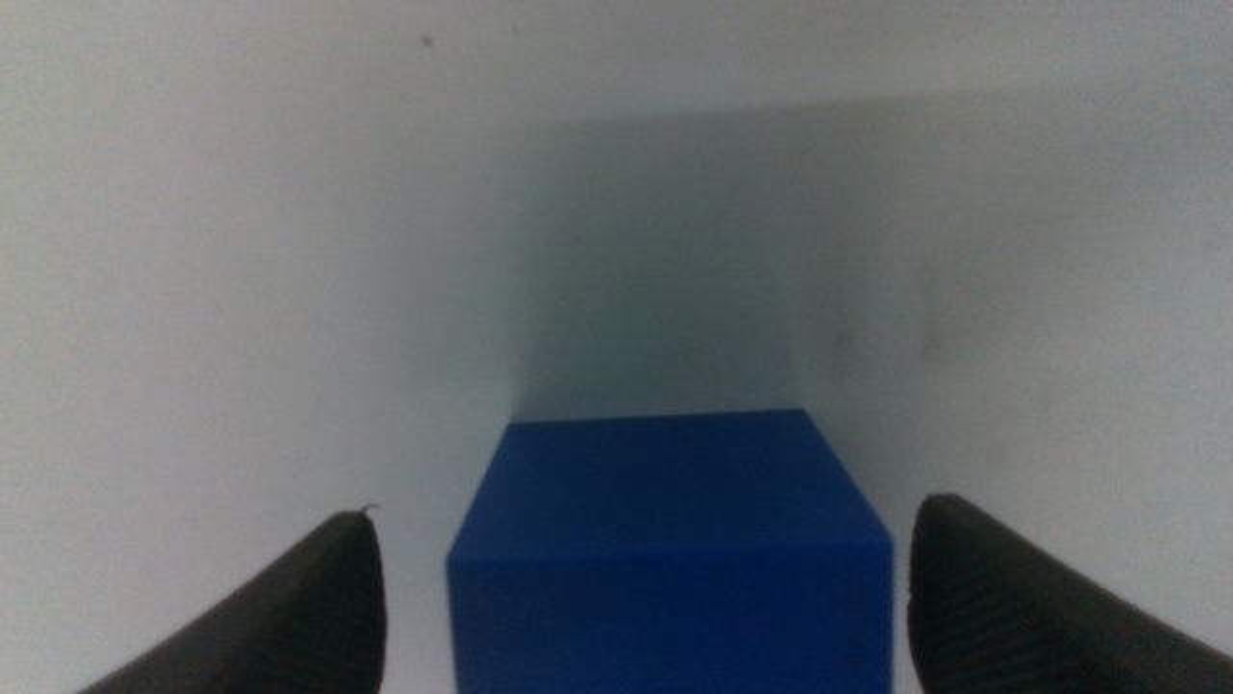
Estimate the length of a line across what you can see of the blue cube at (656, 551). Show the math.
True size: about 5.4 cm
Edge pixels: (449, 551), (891, 551)
Size in pixels = 891 - 449 = 442 px
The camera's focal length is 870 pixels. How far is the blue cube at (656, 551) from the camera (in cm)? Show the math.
Depth = focal length * true size / size in pixels = 870 * 5.4 / 442 = 10.6 cm
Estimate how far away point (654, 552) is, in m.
0.106
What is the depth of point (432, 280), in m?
0.143
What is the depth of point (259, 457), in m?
0.149
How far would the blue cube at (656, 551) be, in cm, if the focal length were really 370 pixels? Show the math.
Depth = focal length * true size / size in pixels = 370 * 5.4 / 442 = 4.5 cm
